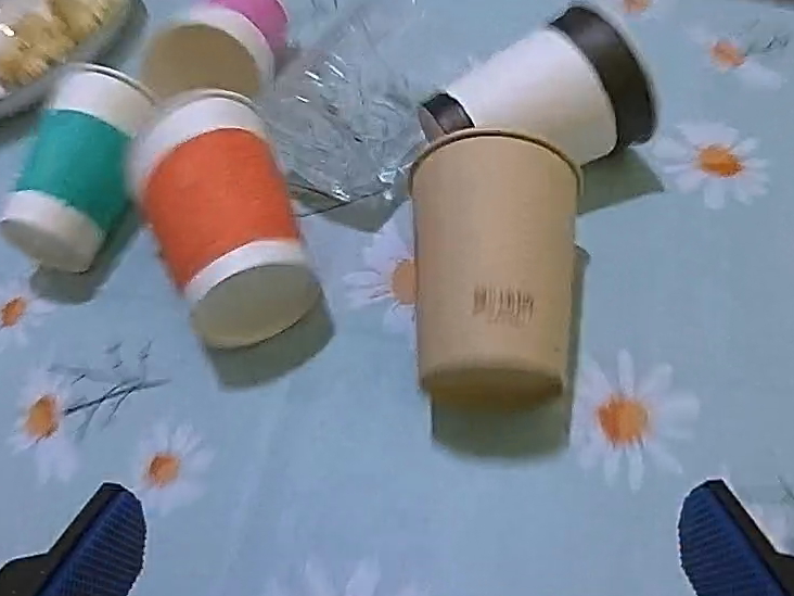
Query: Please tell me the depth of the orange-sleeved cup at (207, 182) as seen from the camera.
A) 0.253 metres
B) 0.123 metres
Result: A) 0.253 metres
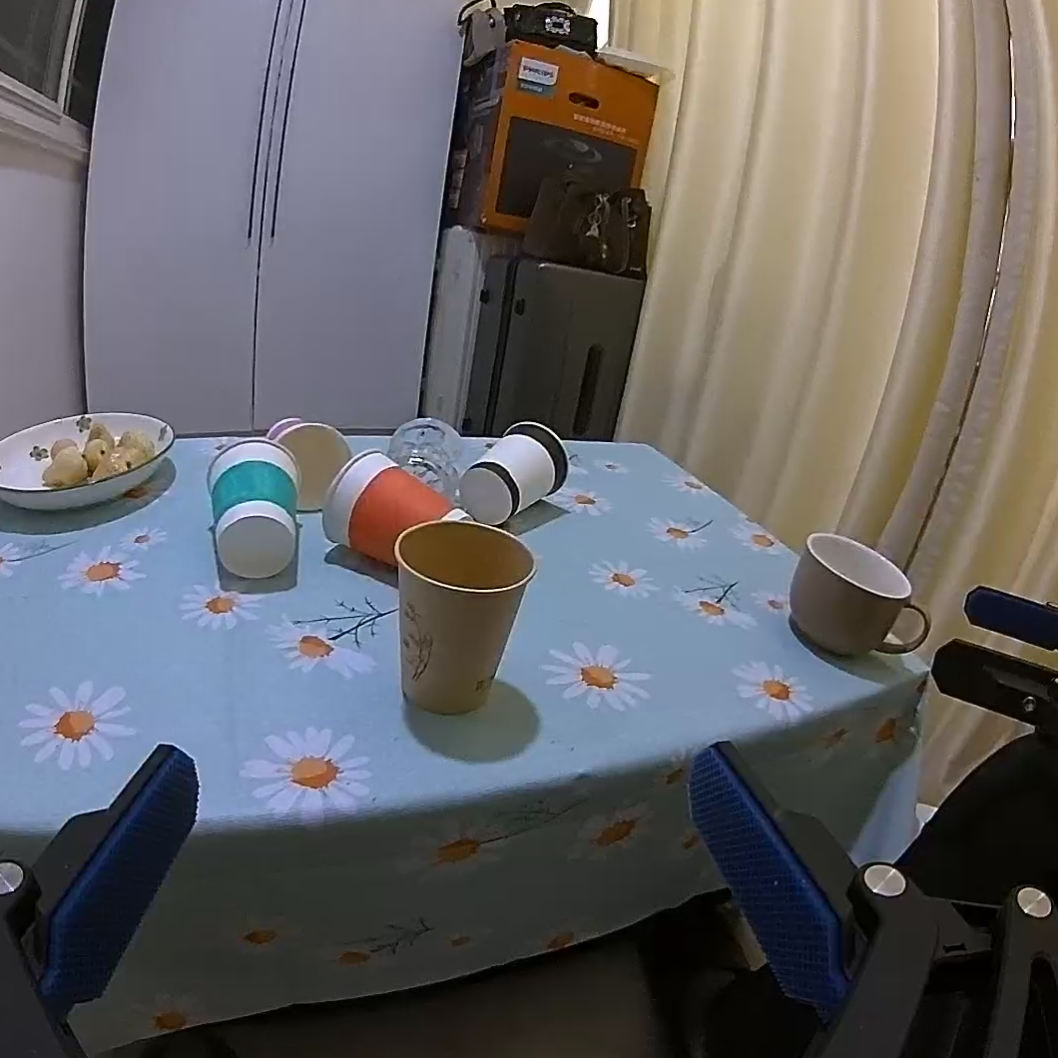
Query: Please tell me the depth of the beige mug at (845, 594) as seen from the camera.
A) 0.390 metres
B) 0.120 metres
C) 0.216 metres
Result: A) 0.390 metres
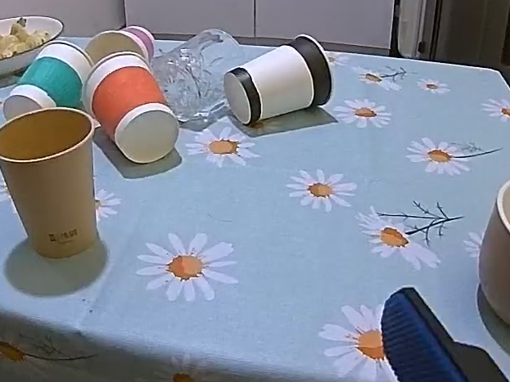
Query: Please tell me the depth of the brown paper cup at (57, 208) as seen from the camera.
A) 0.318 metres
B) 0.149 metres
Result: A) 0.318 metres
